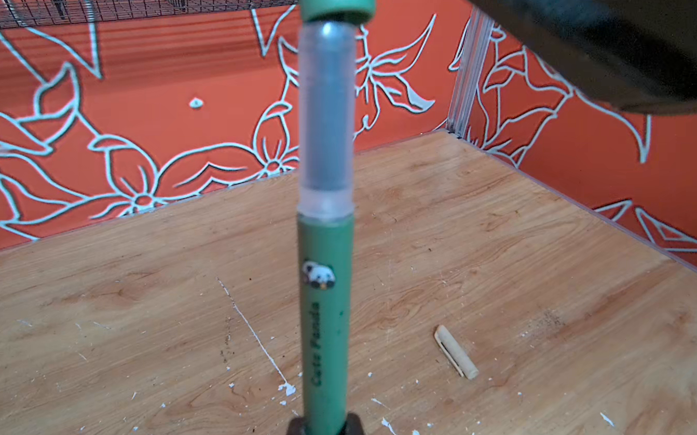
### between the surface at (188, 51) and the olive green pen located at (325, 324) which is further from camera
surface at (188, 51)

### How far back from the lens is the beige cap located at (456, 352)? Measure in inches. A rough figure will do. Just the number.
15

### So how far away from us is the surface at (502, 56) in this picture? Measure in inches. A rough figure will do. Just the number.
30

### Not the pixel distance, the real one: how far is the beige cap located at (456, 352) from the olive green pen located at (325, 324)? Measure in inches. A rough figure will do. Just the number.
13

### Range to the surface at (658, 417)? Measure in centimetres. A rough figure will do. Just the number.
34

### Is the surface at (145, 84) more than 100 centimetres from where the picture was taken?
No.

